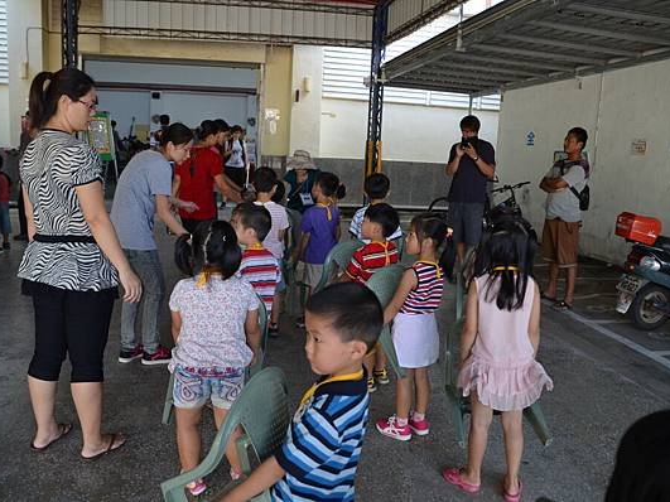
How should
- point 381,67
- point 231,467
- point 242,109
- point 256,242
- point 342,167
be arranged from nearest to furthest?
point 231,467 < point 256,242 < point 381,67 < point 342,167 < point 242,109

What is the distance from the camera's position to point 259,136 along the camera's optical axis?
13042mm

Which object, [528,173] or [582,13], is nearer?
[582,13]

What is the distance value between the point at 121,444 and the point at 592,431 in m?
2.48

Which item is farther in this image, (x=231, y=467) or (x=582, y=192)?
(x=582, y=192)

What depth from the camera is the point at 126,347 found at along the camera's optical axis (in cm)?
407

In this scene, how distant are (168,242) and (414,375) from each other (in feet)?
19.8

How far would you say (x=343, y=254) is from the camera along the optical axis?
417cm

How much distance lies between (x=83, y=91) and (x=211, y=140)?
2.48m

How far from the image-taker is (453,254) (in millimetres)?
3292

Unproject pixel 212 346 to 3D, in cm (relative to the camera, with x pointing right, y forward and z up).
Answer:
(-49, 244, -38)

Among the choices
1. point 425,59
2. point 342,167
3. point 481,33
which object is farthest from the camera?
point 342,167

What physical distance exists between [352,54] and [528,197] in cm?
535

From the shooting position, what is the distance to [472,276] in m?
2.63

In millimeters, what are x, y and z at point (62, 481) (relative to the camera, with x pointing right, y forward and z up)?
(-1174, 2619, -992)

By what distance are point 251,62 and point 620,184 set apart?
25.6 ft

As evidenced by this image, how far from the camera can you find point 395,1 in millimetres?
8270

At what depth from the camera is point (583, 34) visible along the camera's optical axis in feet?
18.9

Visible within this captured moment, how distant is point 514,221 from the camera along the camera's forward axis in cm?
273

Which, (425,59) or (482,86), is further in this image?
(482,86)

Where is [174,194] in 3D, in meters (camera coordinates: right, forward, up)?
(-1.26, 4.80, 0.44)

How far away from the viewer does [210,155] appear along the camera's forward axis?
496cm

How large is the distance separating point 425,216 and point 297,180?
2.96m
